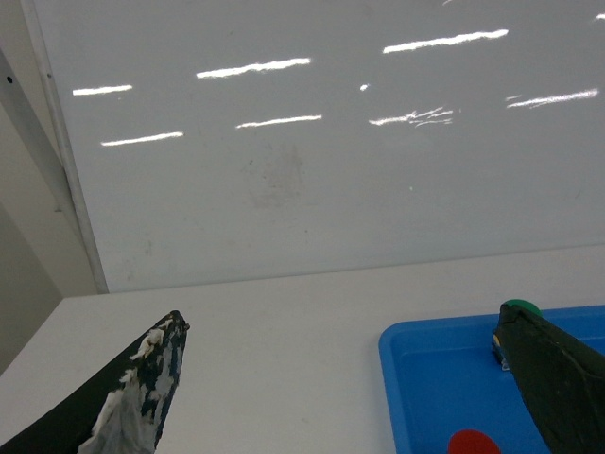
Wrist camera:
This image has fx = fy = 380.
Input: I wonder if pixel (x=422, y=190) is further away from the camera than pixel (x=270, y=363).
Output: Yes.
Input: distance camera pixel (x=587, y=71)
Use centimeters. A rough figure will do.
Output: 53cm.
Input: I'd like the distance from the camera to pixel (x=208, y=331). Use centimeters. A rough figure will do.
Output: 53cm.
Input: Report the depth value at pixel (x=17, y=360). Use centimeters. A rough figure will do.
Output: 53cm.
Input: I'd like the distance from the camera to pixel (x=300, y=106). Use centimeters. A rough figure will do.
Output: 57cm.
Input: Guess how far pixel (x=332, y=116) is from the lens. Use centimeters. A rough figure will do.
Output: 57cm.
